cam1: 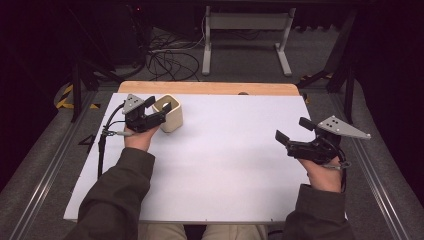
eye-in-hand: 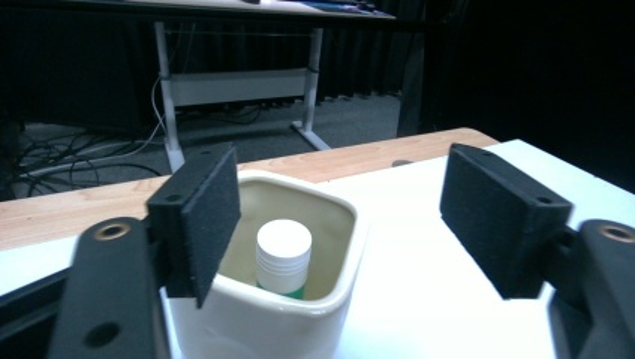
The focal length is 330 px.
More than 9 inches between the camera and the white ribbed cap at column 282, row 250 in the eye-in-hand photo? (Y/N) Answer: N.
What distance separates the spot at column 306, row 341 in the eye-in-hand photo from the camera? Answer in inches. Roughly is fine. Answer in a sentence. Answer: It's about 5 inches away.
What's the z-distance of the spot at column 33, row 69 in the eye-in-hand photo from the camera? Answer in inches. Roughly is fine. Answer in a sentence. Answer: It's roughly 54 inches from the lens.
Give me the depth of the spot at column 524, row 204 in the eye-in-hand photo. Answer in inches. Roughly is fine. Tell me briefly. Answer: About 3 inches from the camera.
